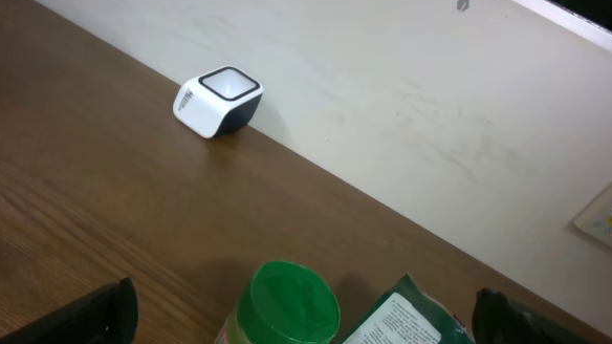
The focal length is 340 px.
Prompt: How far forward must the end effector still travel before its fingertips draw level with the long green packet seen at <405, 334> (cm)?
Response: 12.6 cm.

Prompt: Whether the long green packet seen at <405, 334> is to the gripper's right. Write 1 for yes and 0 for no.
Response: 1

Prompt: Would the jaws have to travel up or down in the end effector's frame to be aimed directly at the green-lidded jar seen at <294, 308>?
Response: Down.

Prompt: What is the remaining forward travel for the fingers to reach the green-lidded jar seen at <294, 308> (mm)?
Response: 89 mm forward.

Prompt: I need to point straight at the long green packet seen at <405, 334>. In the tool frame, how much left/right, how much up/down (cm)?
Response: 8.7 cm right / 15.6 cm down.

